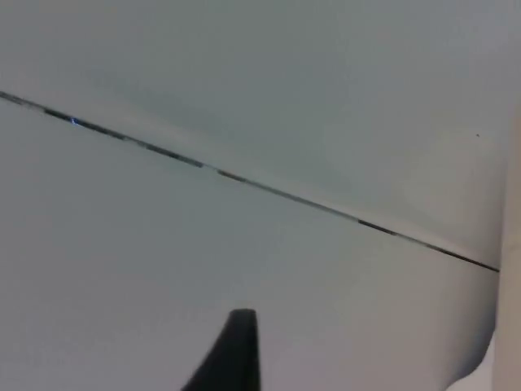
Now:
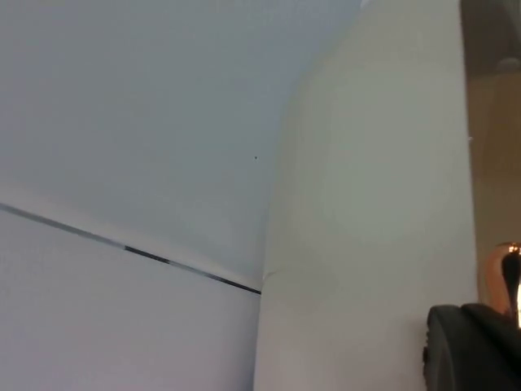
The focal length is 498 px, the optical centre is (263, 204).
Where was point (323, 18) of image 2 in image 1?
out of view
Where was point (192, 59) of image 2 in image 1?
[421, 55]
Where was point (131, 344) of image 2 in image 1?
[373, 306]
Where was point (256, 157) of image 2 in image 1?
[482, 137]
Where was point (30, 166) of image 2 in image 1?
[299, 163]
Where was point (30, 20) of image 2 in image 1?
[298, 49]
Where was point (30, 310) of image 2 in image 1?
[301, 274]
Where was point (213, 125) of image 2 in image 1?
[440, 111]
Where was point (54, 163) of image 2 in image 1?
[315, 159]
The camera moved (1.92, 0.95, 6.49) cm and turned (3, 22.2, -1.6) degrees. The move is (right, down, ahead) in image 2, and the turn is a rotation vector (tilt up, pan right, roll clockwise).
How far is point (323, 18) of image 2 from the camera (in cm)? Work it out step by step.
In image 1: out of view, so can't triangulate
Depth ≈ 51.4 cm
